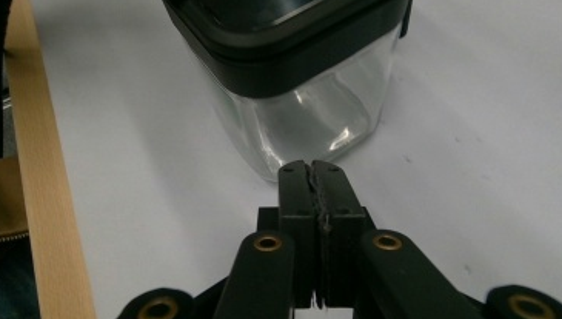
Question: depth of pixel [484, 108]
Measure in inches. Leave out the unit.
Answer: 6.9

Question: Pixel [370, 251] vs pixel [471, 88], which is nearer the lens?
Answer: pixel [370, 251]

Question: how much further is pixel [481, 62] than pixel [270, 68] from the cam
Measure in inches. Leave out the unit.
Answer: 3.6

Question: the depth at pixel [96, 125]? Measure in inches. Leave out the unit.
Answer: 7.8

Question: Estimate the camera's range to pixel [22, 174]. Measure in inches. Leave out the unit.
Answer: 7.9

